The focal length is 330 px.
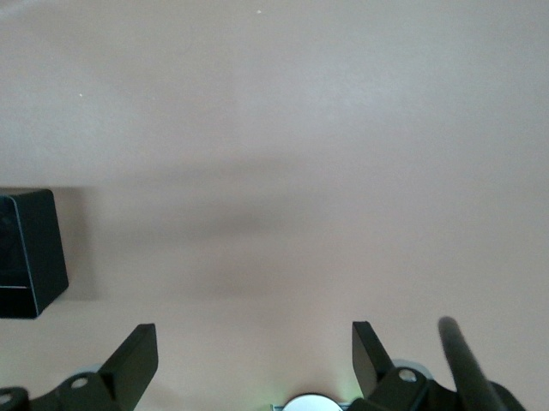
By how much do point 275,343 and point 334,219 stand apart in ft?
1.004

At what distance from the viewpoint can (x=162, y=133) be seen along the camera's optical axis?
2.040 ft

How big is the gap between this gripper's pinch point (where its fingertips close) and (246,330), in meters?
0.593

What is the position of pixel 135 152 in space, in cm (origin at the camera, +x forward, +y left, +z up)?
(63.5, 27.0, 10.4)

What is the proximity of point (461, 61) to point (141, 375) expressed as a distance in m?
0.643

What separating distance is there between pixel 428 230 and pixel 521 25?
371mm

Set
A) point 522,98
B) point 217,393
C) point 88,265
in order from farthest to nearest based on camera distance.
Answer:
point 217,393 → point 88,265 → point 522,98

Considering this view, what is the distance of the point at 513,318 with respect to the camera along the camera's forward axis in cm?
66.6

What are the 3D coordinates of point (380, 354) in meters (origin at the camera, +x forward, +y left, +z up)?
(0.118, -0.037, -0.053)

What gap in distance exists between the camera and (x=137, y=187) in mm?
652

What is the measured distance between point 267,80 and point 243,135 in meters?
0.106

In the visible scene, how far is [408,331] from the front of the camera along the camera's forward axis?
69.0 cm

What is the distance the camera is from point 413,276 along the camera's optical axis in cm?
65.9

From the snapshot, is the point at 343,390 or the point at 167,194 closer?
the point at 167,194

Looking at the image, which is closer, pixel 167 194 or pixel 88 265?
pixel 167 194

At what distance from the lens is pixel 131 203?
66.1 cm

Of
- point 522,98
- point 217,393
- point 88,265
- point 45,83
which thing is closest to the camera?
point 522,98

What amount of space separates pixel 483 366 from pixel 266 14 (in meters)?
0.818

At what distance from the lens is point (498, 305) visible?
66.1 cm

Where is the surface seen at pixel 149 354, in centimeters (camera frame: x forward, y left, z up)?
(14.1, 5.4, -6.4)

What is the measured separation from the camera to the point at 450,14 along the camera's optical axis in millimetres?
540

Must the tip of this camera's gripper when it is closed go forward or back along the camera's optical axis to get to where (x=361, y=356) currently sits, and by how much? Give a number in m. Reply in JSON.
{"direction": "back", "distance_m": 0.029}

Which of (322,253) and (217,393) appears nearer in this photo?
(322,253)

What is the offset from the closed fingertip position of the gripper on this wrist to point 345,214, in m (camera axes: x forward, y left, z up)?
(0.473, -0.142, 0.045)

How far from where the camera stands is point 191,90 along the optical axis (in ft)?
1.964

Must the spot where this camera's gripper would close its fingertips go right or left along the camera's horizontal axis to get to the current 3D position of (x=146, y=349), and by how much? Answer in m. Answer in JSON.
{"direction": "left", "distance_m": 0.044}

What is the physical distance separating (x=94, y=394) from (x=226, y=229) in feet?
1.857
